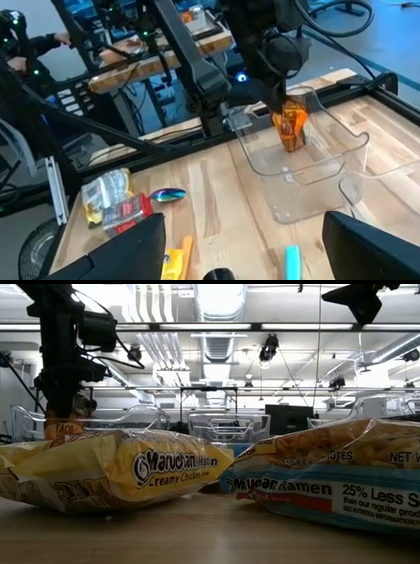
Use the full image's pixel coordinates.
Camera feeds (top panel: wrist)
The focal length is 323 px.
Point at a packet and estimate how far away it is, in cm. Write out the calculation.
Location: (290, 128)
Edge pixels: (277, 130), (306, 117)
Size in pixels = √((306 - 277)² + (130 - 117)²) = 32 px
True size ≈ 6.2 cm
Distance = focal length · true size / size in pixels = 323 · 6.2 / 32 = 62.6 cm
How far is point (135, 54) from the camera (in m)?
1.772
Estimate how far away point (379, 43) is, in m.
3.254
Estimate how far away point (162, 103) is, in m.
2.900
